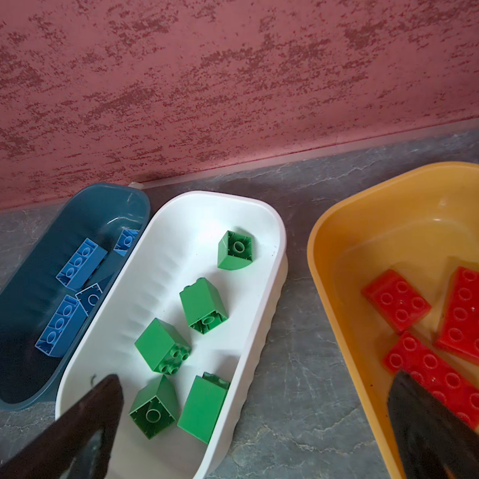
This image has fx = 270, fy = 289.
Suppose the picture is spun 180°: on which side of the green lego at pixel [203, 405] does the blue brick at pixel [84, 261] land, left or right?
Right.
A stop to keep the blue brick at pixel [84, 261] from being shoved away by the gripper should go on which side of the blue brick at pixel [84, 261], left or right, in the camera's view?
Left.
If the image is covered over from the top downward, is the green lego at pixel [203, 405] hidden before the blue brick at pixel [84, 261]?
No.
Where would the yellow tub at pixel [451, 215] land, bottom or top, once the image is given a quarter-turn clockwise?
Bottom.
Imagine arms parked at each side of the frame. Which arm, left or right, would need to stretch less to reach the yellow tub at pixel [451, 215]?
Right.
